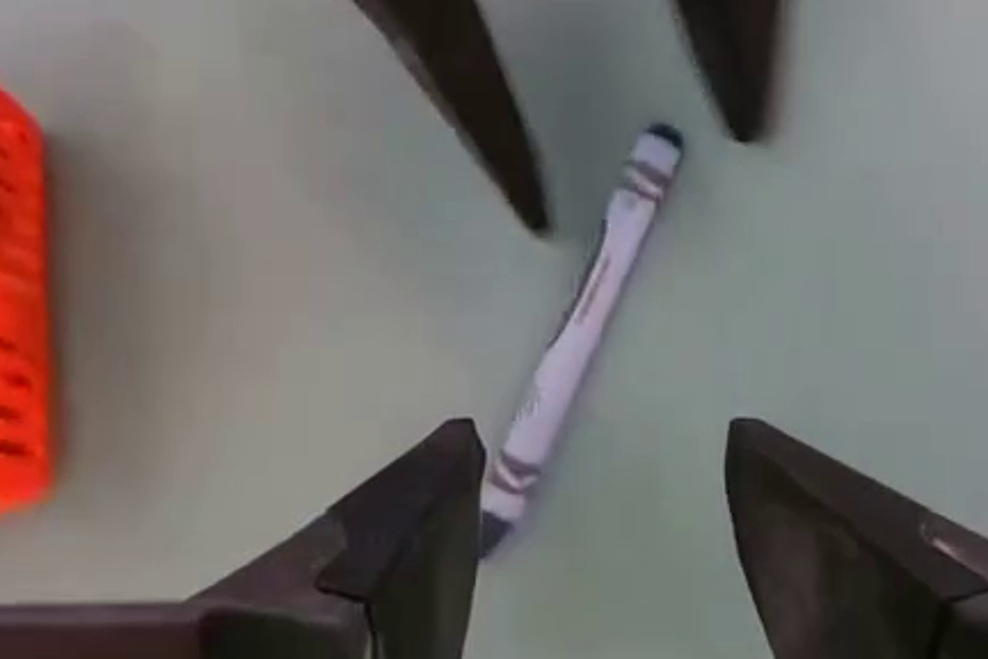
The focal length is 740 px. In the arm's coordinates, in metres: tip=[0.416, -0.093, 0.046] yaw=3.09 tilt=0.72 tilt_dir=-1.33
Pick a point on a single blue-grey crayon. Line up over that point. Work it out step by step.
Single blue-grey crayon: at (577, 342)
Going straight down, the gripper lands at: (631, 482)
Gap right in the image ≈ -0.008 m
Gap up in the image ≈ 0.028 m
Image right, in the arm's axes = (cos(yaw), sin(yaw)) = (cos(3.09), sin(3.09)) = (-0.999, 0.052)
Image up, in the arm's axes = (-sin(yaw), cos(yaw)) = (-0.052, -0.999)
Move = gap right × image right + gap up × image up = -0.008 × (-0.999, 0.052) + 0.028 × (-0.052, -0.999) = (0.007, -0.028) m
Target = tip + move = (0.416, -0.093) + (0.007, -0.028) = (0.423, -0.121) m
Length of the move = √(0.007² + (-0.028)²) = 0.029 m
Lined up before the move (within 0.02 m)? 0.029 ≥ 0.02, so no
